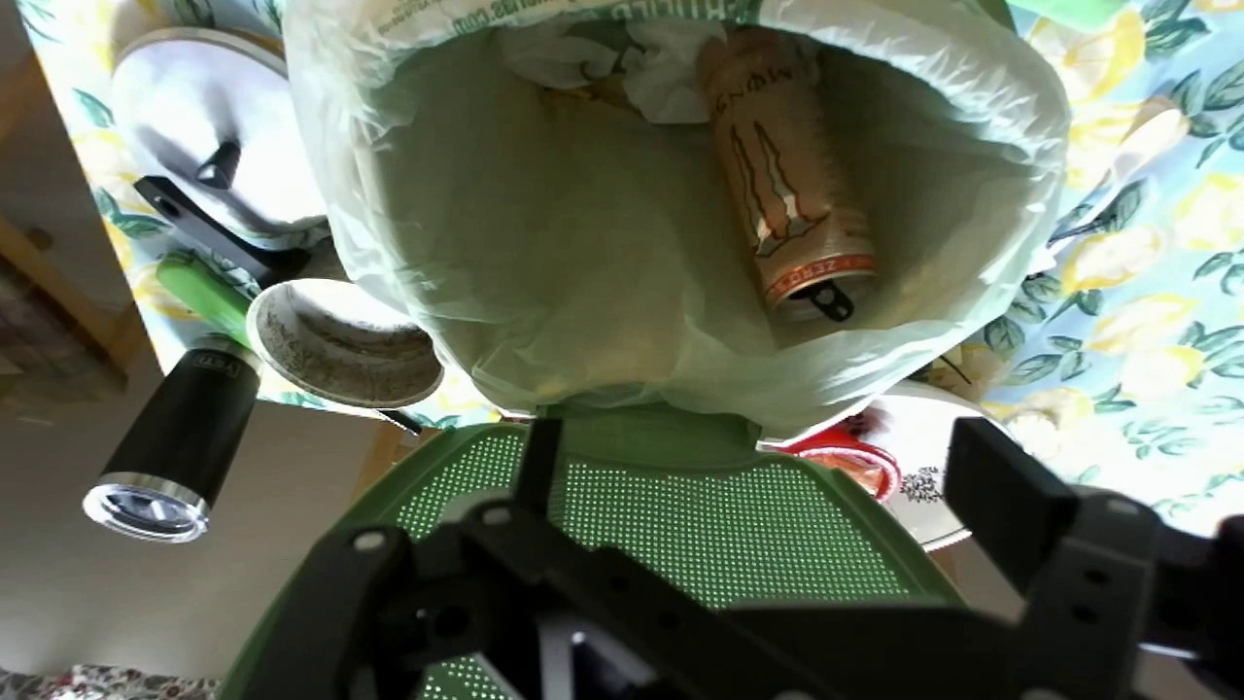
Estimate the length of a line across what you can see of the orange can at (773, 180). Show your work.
Actual size ≈ 5.5 cm
Edge pixels: (731, 195), (836, 159)
Size in the image = √((836 − 731)² + (195 − 159)²) = 111 px
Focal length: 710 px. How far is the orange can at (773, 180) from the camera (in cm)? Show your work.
Distance from the camera = focal length × actual size / size in the image = 710 × 5.5 / 111 = 35.2 cm
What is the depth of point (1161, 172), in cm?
49.9
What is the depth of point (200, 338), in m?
0.688
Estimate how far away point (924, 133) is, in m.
0.317
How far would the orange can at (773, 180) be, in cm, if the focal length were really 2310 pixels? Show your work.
Distance from the camera = focal length × actual size / size in the image = 2310 × 5.5 / 111 = 114.5 cm
